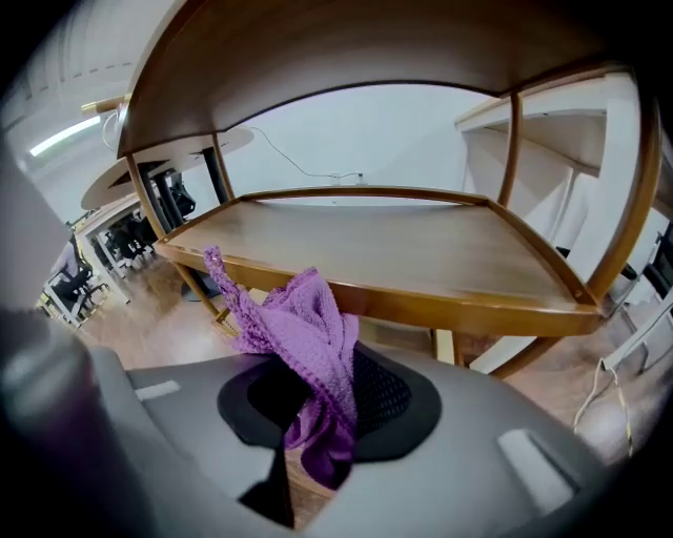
**Question:** Which is farther from the spot the photo was taken from, point (390, 141) or point (245, 132)? Reply in plain English.
**Answer:** Probably point (390, 141).

**Question:** From where the camera stands, is point (370, 132) or point (267, 136) closer? Reply in plain English.
**Answer:** The nearer one is point (370, 132).

**Question:** Is the gap between the camera and point (440, 169) smaller than 51 cm?
**Answer:** no

